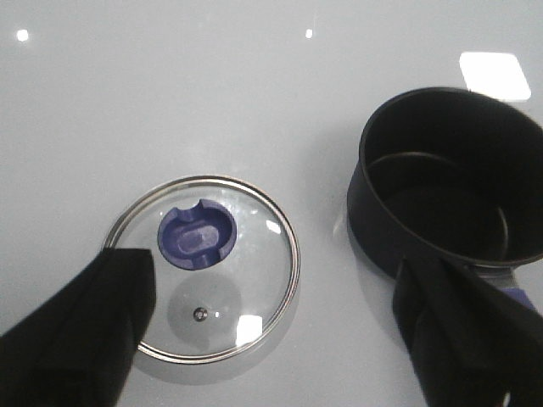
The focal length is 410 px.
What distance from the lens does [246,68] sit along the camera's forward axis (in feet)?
1.674

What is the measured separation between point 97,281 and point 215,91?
0.418m

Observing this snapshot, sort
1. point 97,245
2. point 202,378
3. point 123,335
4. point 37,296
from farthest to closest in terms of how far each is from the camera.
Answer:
1. point 97,245
2. point 37,296
3. point 202,378
4. point 123,335

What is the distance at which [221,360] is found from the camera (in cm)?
32.7

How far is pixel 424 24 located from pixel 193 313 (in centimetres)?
48.4

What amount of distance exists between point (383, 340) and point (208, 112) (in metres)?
0.293

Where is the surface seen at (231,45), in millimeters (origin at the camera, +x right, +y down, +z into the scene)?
(-52, -177, 532)

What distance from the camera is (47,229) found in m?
0.380

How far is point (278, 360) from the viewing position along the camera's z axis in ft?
1.080

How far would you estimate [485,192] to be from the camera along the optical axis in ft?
1.357

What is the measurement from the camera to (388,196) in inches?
16.31

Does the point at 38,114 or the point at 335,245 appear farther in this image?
the point at 38,114

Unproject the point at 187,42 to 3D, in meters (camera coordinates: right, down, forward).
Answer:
(-0.108, -0.179, 0.529)

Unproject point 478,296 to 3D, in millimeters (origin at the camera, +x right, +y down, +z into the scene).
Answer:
(41, 22, 84)

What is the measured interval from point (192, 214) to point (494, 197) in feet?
0.948

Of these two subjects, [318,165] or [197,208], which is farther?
[318,165]

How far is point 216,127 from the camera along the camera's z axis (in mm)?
457

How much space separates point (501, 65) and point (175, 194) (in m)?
0.440

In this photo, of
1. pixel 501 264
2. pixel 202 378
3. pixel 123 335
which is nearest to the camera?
pixel 123 335

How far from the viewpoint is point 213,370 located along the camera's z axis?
324 mm

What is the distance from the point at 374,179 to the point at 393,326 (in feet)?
0.471

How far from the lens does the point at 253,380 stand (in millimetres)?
321

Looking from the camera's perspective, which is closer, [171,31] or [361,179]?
[361,179]
